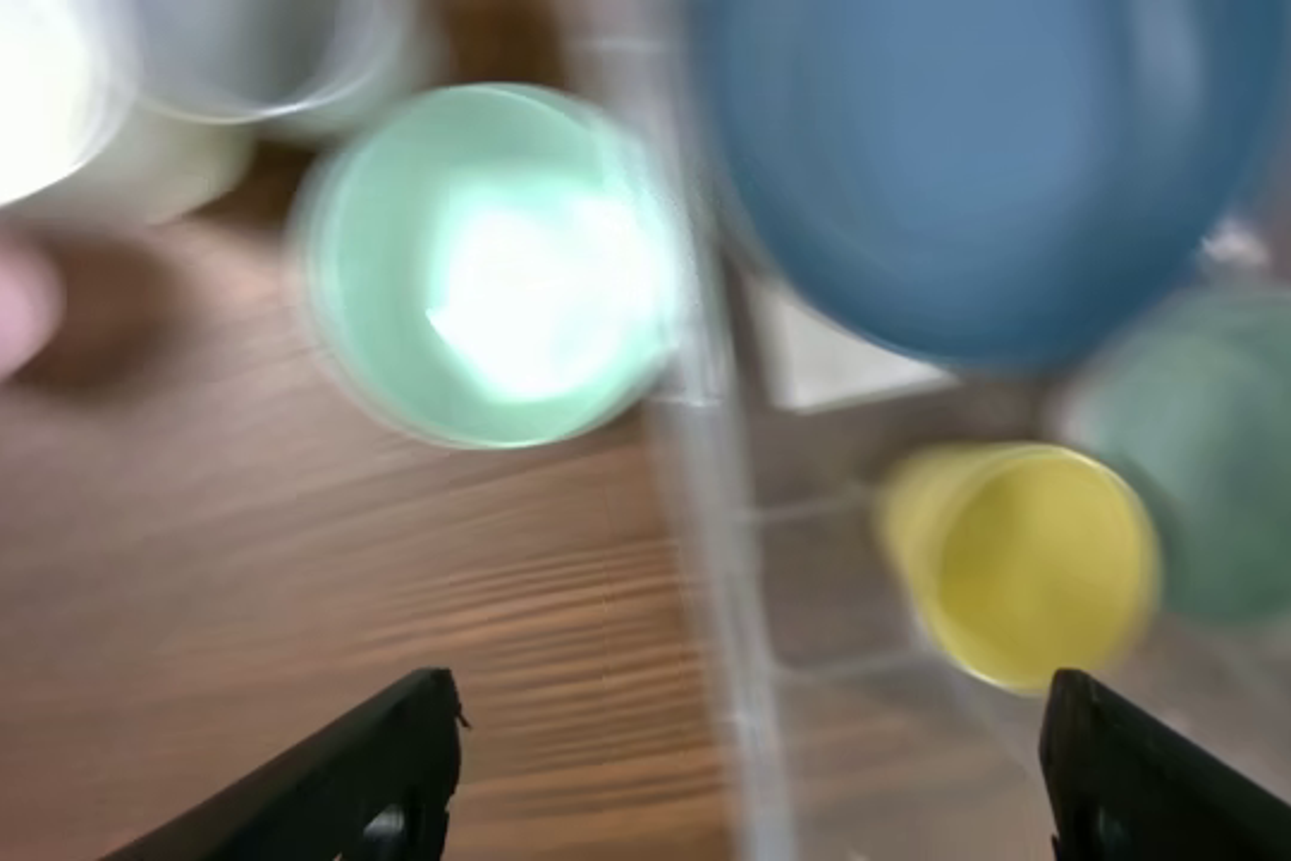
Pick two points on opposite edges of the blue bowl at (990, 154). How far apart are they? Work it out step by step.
Real size ~ 19.3 cm
Edge pixels: (730, 185), (1258, 185)
Size in pixels = 1258 - 730 = 528 px
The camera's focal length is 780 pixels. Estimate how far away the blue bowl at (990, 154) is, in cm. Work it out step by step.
Distance from the camera = focal length * real size / size in pixels = 780 * 19.3 / 528 = 28.5 cm
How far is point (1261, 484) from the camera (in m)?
0.332
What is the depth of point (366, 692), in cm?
31.6
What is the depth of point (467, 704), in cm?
32.1
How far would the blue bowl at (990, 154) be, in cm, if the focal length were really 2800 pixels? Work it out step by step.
Distance from the camera = focal length * real size / size in pixels = 2800 * 19.3 / 528 = 102.3 cm
